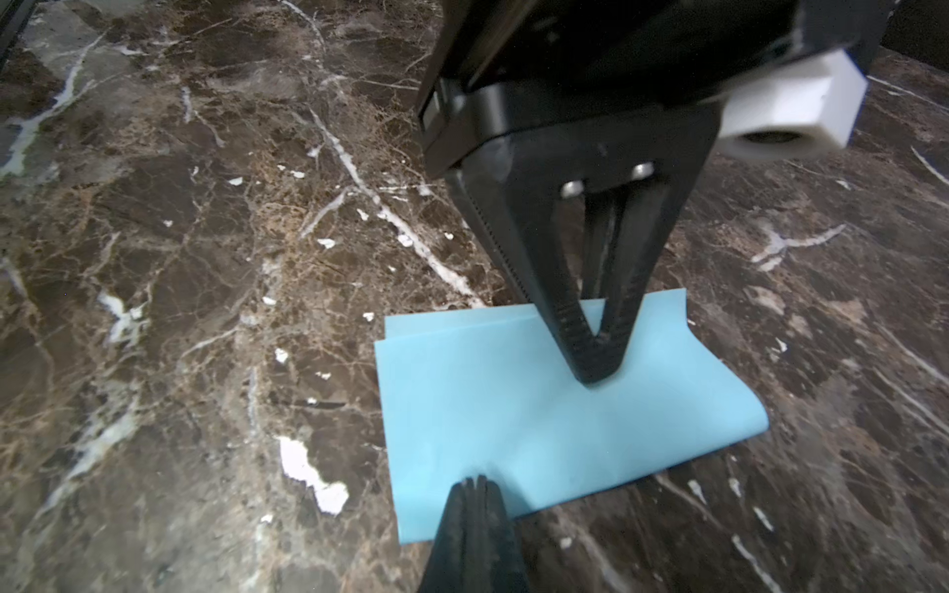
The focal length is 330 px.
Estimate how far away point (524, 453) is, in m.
0.107
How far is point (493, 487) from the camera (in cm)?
8.8
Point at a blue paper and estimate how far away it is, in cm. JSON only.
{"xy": [489, 408], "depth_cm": 11.2}
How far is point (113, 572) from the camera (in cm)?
8.9
